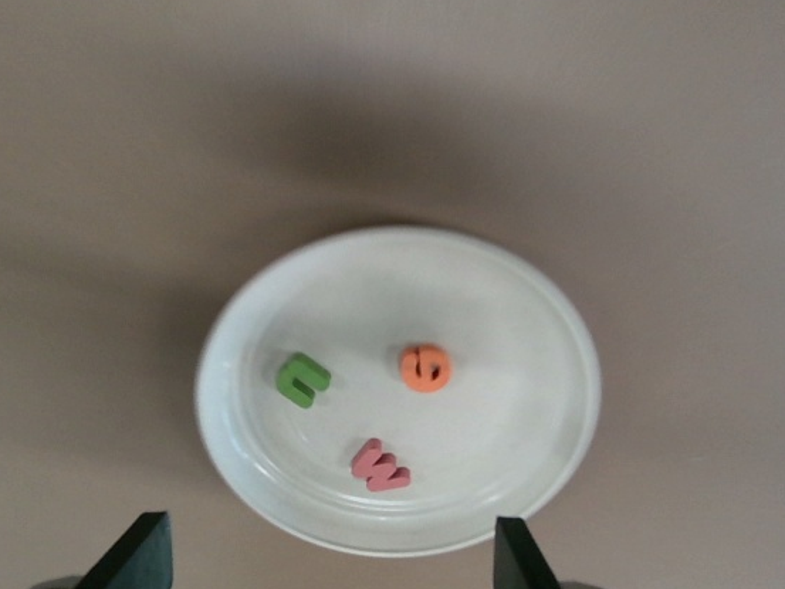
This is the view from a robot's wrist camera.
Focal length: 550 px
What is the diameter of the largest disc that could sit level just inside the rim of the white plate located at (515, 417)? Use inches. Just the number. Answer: 7.5
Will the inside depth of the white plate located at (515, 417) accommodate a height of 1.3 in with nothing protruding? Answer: no
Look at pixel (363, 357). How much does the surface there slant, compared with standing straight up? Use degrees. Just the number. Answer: 89
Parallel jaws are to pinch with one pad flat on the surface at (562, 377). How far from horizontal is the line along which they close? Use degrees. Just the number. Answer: 58
